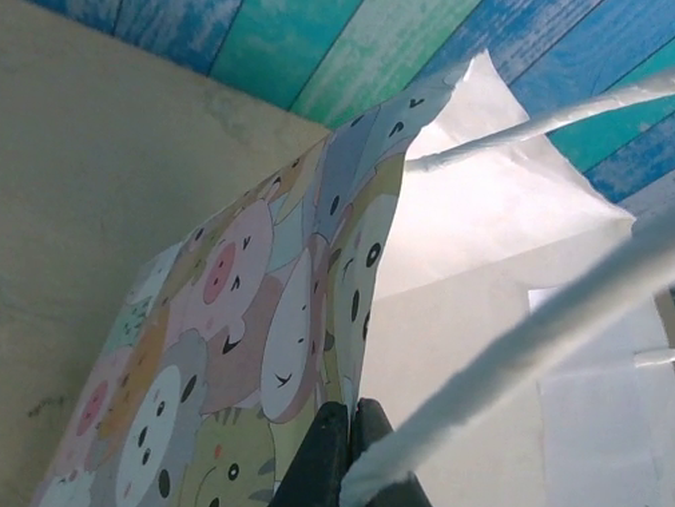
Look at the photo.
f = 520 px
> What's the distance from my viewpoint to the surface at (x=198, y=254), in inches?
Somewhere near 8.7 inches.
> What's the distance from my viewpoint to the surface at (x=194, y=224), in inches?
Somewhere near 17.5 inches.
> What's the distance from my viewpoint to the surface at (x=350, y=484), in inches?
Somewhere near 2.6 inches.
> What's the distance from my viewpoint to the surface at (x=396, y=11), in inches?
Somewhere near 19.1 inches.
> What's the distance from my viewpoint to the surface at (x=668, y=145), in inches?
Somewhere near 24.9 inches.
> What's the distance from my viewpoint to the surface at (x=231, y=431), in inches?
Somewhere near 5.3 inches.
